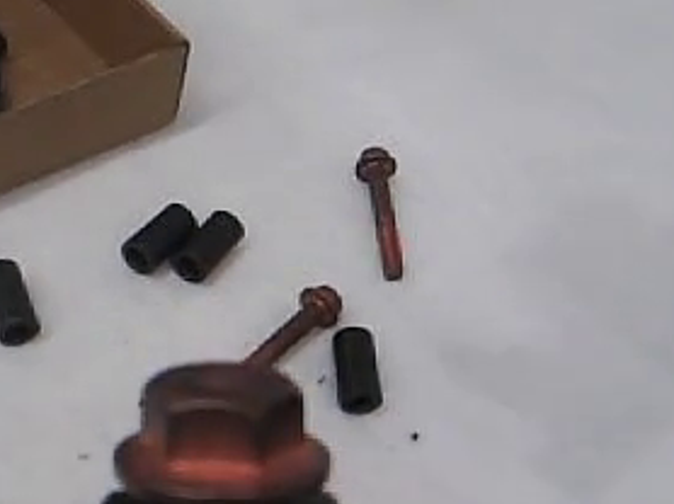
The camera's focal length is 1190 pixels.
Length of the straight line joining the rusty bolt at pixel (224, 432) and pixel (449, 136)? 55 cm.
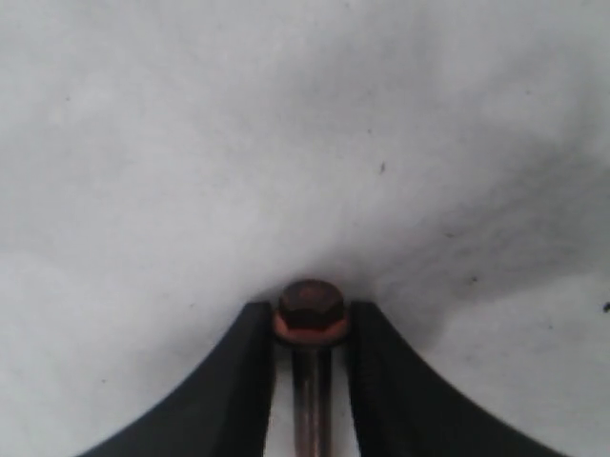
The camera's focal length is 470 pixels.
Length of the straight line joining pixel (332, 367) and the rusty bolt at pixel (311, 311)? 2 cm.
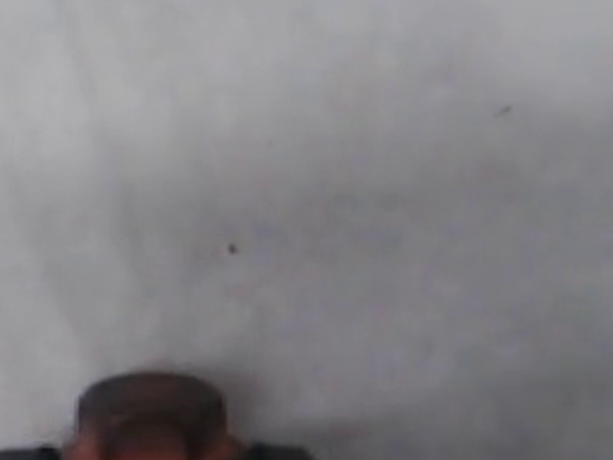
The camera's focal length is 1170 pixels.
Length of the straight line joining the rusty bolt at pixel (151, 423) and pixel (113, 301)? 2 cm.
